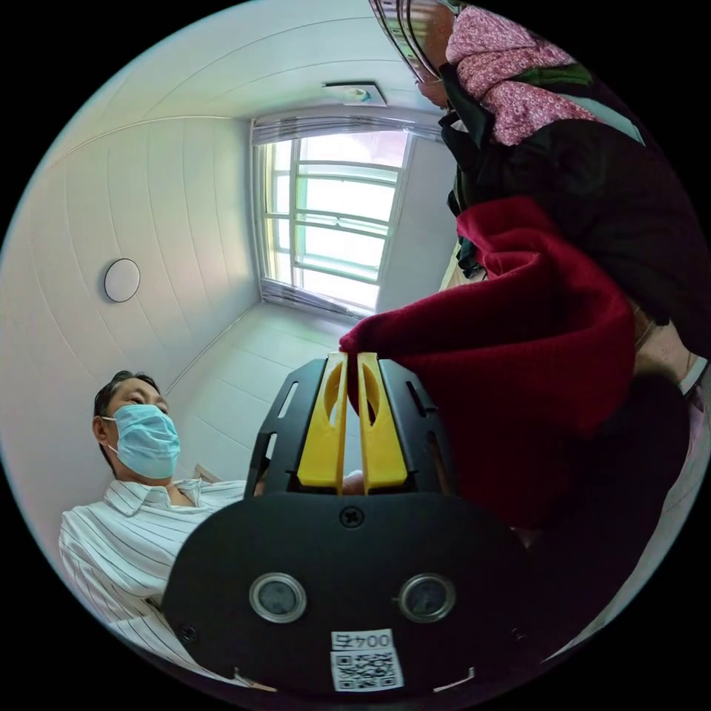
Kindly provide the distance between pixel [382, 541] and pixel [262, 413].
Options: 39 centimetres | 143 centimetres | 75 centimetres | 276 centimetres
276 centimetres
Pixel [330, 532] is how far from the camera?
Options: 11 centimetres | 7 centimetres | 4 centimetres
4 centimetres
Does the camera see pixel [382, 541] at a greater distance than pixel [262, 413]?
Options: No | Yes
No
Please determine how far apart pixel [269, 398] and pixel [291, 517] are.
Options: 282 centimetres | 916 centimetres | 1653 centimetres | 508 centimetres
282 centimetres
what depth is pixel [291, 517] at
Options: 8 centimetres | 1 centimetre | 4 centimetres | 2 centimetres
4 centimetres
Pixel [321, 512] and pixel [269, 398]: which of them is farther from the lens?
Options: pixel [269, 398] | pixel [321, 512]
pixel [269, 398]
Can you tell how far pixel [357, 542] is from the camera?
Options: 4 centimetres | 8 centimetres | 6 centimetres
4 centimetres
